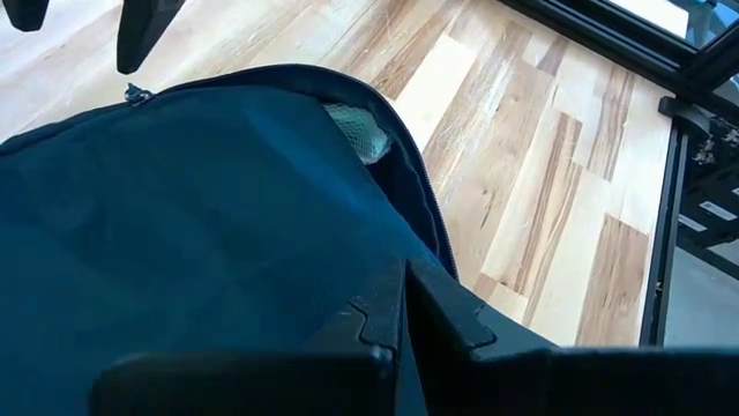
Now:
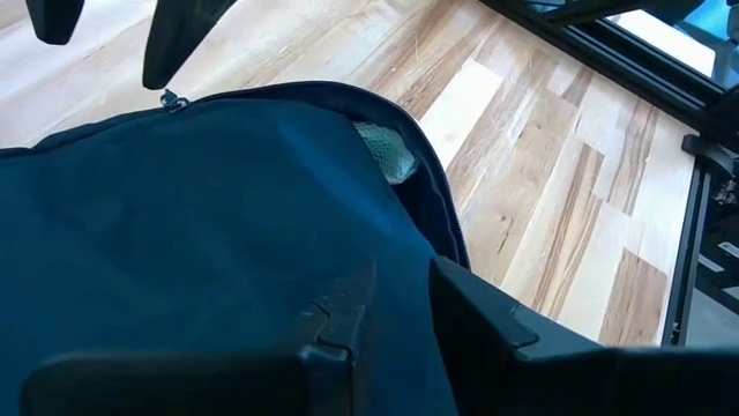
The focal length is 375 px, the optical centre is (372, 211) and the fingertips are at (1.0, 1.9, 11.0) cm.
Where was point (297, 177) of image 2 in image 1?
[267, 161]
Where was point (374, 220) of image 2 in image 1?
[347, 199]
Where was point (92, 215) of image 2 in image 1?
[62, 216]
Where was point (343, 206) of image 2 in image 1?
[315, 187]
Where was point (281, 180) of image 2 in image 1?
[251, 165]
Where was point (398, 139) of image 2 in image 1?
[371, 118]
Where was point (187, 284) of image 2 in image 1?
[164, 276]
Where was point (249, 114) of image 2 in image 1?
[217, 103]
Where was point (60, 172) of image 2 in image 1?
[23, 176]
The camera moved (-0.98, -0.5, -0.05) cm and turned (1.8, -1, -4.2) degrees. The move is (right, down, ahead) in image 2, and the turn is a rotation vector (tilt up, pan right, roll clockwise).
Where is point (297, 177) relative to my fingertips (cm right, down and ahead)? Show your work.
In image 1: (267, 161)
Lens distortion: small
With the camera's turn undone = (267, 161) rotated by (-1.8, 1, 4.2) degrees = (278, 166)
Parallax in x = 278 - 297 = -19 px
Pixels from centre = 278 - 372 = -94 px
Depth = (focal length × move right - pixels from centre × move ahead) / parallax = (375 × (-0.98) - (-94) × (-0.05)) / (-19) = (-367.5 - 4.7) / (-19) = -372.2 / (-19) = 19.6 cm
Right of the camera = (x - centre x) × depth / focal length = (297 - 372) × 19.6 / 375 = -3.9 cm
Down from the camera = (y - centre y) × depth / focal length = (177 - 211) × 19.6 / 375 = -1.8 cm
Offset = (right, down, depth) - fingertips = (-3.9, -1.8, 19.6) - (1.0, 1.9, 11.0) = (-4.9, -3.7, 8.6) cm
If I closed now, would that point be between the fingertips? no
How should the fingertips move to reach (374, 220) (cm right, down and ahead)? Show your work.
In image 1: (347, 199)
Lens distortion: small
With the camera's turn undone = (347, 199) rotated by (-1.8, 1, 4.2) degrees = (354, 209)
Parallax in x = 354 - 374 = -20 px
Pixels from centre = 354 - 372 = -18 px
Depth = (focal length × move right - pixels from centre × move ahead) / parallax = (375 × (-0.98) - (-18) × (-0.05)) / (-20) = (-367.5 - 0.9) / (-20) = -368.4 / (-20) = 18.4 cm
Right of the camera = (x - centre x) × depth / focal length = (374 - 372) × 18.4 / 375 = 0.1 cm
Down from the camera = (y - centre y) × depth / focal length = (220 - 211) × 18.4 / 375 = 0.4 cm
Offset = (right, down, depth) - fingertips = (0.1, 0.4, 18.4) - (1.0, 1.9, 11.0) = (-0.9, -1.5, 7.4) cm
If I closed now, would that point be between the fingertips? no
